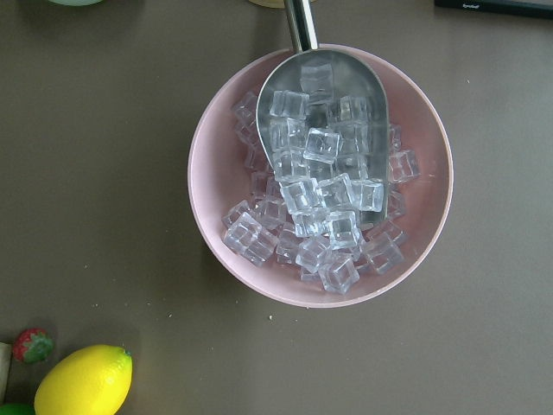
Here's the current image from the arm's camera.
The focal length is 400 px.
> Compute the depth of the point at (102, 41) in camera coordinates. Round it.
Around 16 in.
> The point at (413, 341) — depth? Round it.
Around 15 in.
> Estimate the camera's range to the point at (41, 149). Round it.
Around 16 in.
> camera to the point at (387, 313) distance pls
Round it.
Around 15 in.
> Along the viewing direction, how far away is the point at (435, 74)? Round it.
Around 16 in.
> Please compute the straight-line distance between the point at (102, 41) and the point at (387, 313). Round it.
Around 16 in.
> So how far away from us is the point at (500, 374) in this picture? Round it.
Around 15 in.
